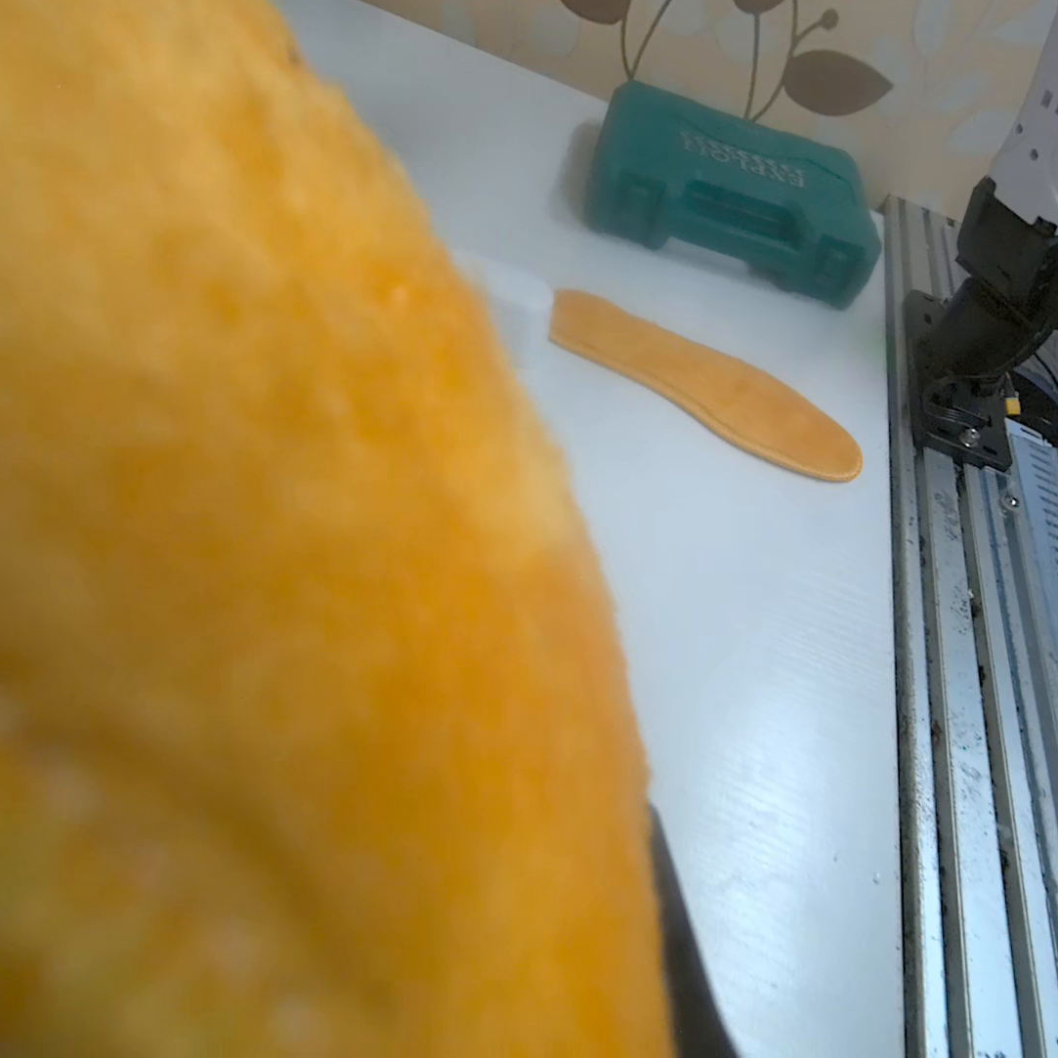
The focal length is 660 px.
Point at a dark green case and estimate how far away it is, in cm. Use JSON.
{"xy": [699, 176], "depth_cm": 52.1}
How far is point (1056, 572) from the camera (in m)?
0.41
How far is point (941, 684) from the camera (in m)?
0.34
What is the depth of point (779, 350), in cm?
48.9
